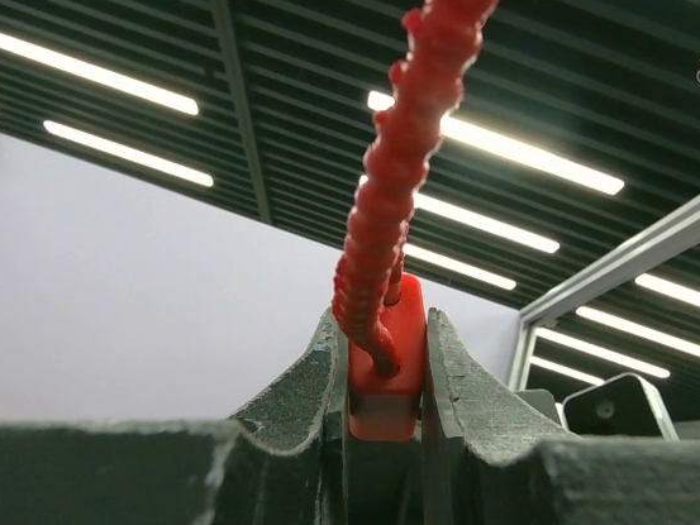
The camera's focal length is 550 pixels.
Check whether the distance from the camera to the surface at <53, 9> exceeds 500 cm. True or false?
false
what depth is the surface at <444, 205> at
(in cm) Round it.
302 cm.
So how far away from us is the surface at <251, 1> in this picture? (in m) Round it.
It's 2.17 m away.
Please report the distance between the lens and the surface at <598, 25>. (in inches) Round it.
It's roughly 68 in from the lens.
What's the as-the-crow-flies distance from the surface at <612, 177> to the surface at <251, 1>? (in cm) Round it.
Estimated: 166 cm.
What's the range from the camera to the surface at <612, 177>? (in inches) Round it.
90 in, roughly.
